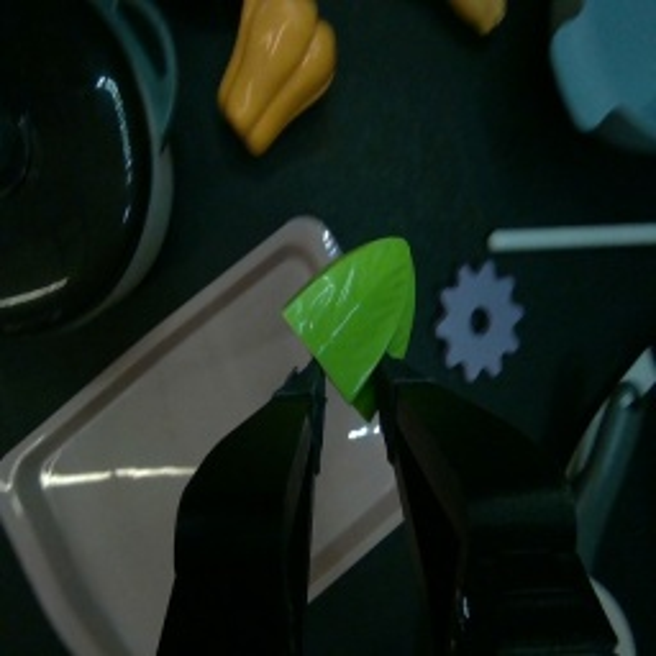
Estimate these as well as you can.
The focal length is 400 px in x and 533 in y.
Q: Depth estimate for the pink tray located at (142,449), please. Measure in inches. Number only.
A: 8.5
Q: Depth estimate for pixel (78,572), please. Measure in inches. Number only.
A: 8.4
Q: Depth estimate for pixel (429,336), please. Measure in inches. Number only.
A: 9.4
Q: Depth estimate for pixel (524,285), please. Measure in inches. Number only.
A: 9.6
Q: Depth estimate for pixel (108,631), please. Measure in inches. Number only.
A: 8.6
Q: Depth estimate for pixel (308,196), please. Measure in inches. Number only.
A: 8.8
